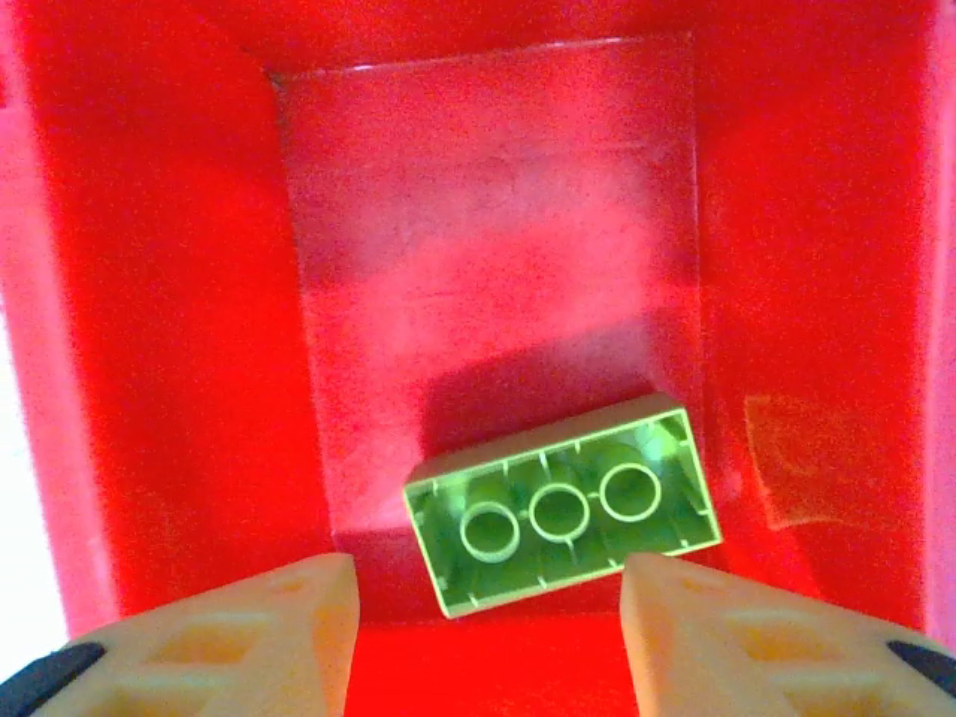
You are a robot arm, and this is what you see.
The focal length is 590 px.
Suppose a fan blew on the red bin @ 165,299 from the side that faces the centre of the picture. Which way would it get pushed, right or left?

Left

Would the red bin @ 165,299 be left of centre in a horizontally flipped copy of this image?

No

